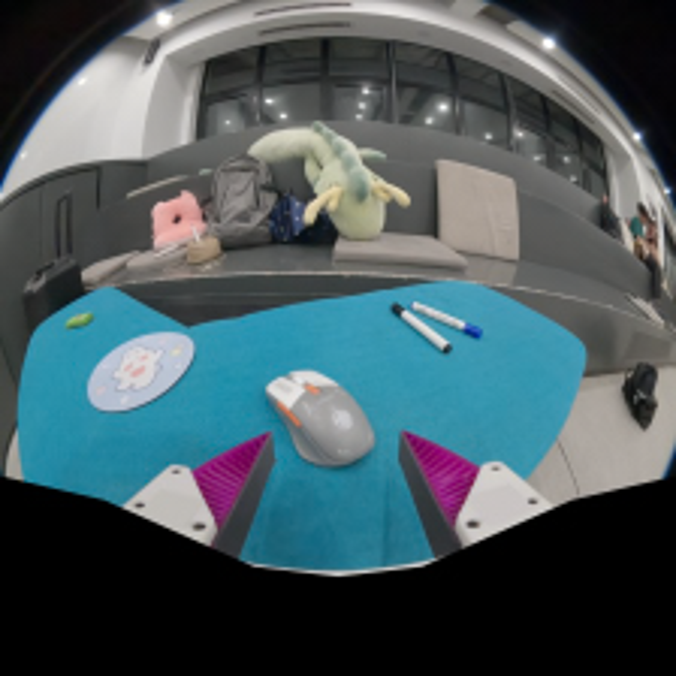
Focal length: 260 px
Where in the image can you see a plush toy?
Answer: (327, 176)
Where in the image can you see the grey computer mouse?
Answer: (318, 414)
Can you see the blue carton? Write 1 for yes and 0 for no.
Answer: 0
Point to the grey sofa.
Answer: (454, 212)
